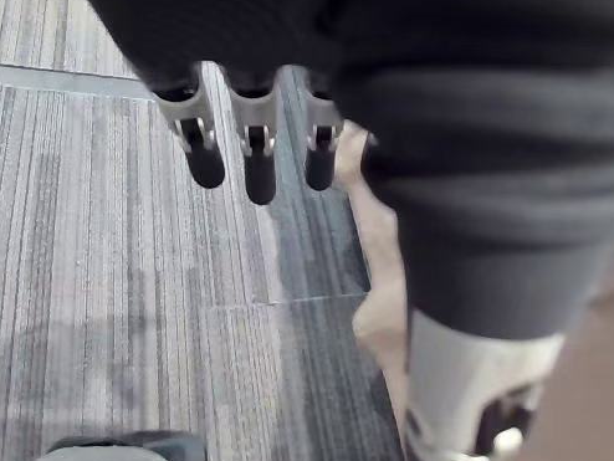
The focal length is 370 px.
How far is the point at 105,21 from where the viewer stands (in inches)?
3.01

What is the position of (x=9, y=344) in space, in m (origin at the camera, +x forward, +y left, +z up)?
(0.461, 0.371, -0.143)

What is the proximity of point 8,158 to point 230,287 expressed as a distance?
376 mm

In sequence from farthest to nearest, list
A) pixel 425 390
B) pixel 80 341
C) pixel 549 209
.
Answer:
pixel 80 341 → pixel 425 390 → pixel 549 209

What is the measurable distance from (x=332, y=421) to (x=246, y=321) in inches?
7.74

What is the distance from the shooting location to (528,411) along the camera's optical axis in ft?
0.256

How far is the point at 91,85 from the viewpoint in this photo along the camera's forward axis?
656 mm

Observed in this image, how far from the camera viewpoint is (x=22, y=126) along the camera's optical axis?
1.906ft

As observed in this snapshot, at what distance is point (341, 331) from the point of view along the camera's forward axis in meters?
0.612

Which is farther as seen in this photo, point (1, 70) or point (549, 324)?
point (1, 70)

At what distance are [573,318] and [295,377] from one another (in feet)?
1.775

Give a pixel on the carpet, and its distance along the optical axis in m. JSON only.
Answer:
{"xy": [42, 216], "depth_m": 0.535}

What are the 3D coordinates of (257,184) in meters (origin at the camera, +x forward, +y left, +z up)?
(0.178, 0.023, 0.022)

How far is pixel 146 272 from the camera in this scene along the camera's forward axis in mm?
552

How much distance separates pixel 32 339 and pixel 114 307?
0.099 meters

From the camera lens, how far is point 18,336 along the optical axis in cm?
46.8

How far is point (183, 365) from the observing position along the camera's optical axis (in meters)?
0.518

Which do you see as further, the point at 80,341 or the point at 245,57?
the point at 80,341
